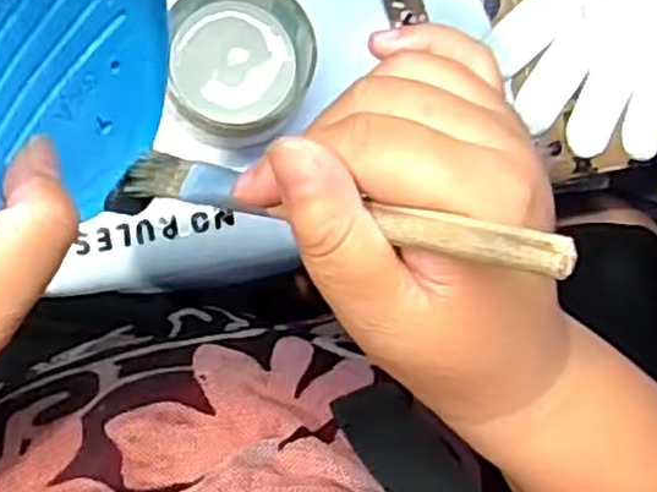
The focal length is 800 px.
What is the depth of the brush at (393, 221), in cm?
23.8
